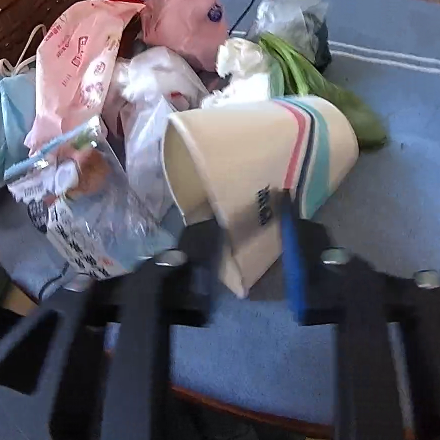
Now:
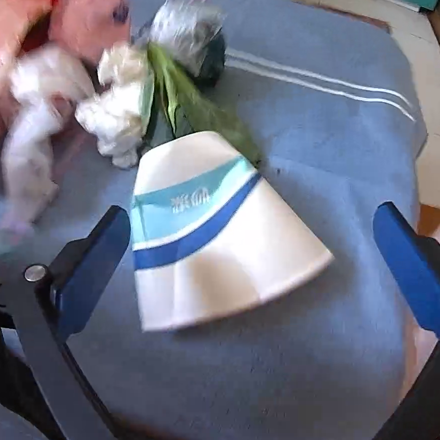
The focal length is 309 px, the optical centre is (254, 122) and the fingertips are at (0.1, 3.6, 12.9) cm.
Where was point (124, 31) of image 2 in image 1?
[221, 29]
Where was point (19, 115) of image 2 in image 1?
[131, 116]
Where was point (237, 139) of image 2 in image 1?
[364, 119]
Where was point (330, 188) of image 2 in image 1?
out of view
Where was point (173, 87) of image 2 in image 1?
[301, 74]
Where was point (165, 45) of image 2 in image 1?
[278, 36]
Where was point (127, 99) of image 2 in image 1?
[252, 90]
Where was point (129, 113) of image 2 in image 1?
[261, 102]
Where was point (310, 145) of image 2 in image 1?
[423, 120]
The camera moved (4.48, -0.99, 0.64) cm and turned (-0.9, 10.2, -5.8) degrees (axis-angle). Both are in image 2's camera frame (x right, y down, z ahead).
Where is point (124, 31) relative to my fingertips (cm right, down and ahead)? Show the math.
Match in image 1: (221, 29)
Lens distortion: too large to triangulate
Estimated depth ≈ 22.4 cm
Right of the camera ≈ -10.4 cm
Down from the camera ≈ -7.2 cm
Offset = (right, down, depth) - fingertips = (-10.4, -7.2, 22.4) - (0.1, 3.6, 12.9) = (-10.5, -10.8, 9.5) cm
Would closing now pinch that exact spot? no
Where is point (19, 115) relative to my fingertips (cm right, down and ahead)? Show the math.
Match in image 1: (131, 116)
Lens distortion: too large to triangulate
Estimated depth ≈ 14.7 cm
Right of the camera ≈ -14.3 cm
Down from the camera ≈ -0.4 cm
Offset = (right, down, depth) - fingertips = (-14.3, -0.4, 14.7) - (0.1, 3.6, 12.9) = (-14.4, -4.0, 1.8) cm
Would closing now pinch that exact spot? no
